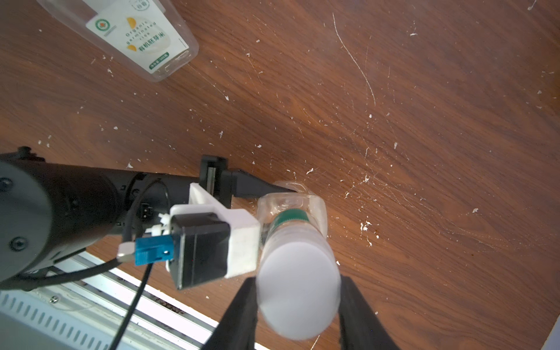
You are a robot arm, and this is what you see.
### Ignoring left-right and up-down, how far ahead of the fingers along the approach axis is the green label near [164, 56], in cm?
21.9

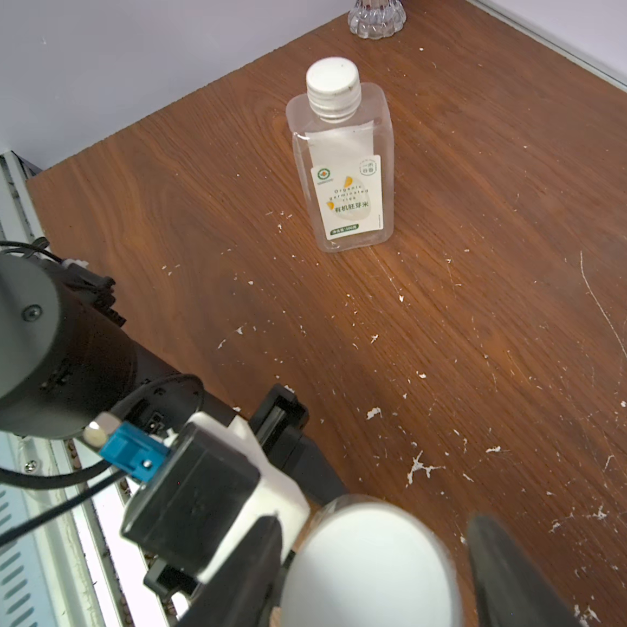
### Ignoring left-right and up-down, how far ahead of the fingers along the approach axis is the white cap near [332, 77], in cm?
25.6

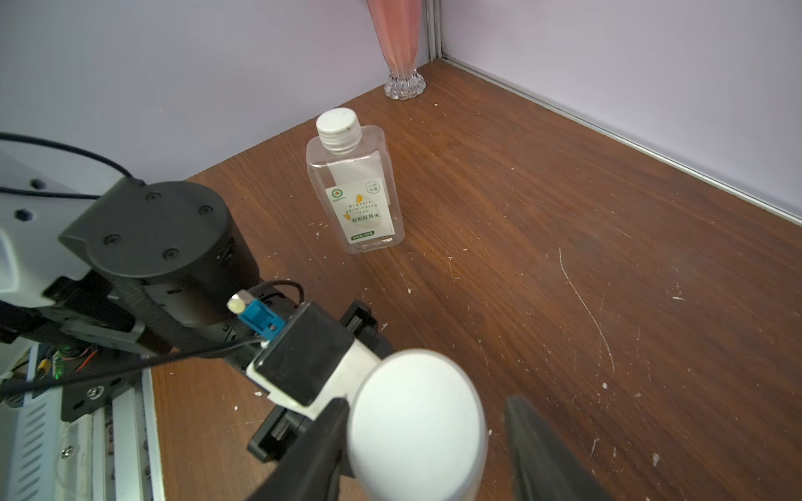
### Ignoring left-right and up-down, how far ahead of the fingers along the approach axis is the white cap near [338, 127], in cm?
21.5

